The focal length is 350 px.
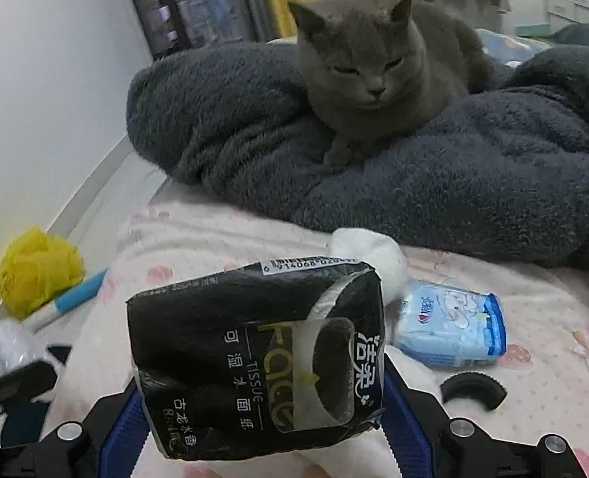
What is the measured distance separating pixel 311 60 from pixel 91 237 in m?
1.240

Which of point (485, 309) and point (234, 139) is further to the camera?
point (234, 139)

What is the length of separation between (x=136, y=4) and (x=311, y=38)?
234.3 centimetres

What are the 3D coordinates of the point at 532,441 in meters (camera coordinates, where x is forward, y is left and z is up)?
(0.141, -0.141, -0.111)

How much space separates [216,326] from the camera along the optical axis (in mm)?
85

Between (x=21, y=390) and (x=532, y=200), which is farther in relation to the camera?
(x=532, y=200)

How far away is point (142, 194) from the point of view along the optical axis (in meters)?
1.354

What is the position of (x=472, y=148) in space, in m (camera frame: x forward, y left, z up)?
(0.250, -0.144, 0.075)

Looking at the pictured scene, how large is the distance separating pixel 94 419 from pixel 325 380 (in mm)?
61

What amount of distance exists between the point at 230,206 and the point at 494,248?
25.0 centimetres

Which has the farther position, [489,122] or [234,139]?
[234,139]

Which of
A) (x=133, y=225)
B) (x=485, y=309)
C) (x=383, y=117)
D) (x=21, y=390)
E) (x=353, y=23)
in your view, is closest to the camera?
(x=21, y=390)

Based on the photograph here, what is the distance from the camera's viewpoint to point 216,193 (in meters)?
0.350

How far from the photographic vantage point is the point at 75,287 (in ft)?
3.025

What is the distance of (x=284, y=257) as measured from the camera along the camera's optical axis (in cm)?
28.0

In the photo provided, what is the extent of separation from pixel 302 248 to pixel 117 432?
23.2 cm

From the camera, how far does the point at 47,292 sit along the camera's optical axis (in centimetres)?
89.4

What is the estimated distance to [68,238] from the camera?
1.235 meters

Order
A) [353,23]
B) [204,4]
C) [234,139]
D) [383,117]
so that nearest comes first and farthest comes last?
[353,23], [383,117], [234,139], [204,4]

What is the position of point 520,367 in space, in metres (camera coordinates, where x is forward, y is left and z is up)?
(0.179, -0.147, -0.078)

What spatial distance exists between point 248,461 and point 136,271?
0.681 ft

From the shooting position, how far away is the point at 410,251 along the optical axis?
0.900 ft

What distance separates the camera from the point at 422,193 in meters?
0.252
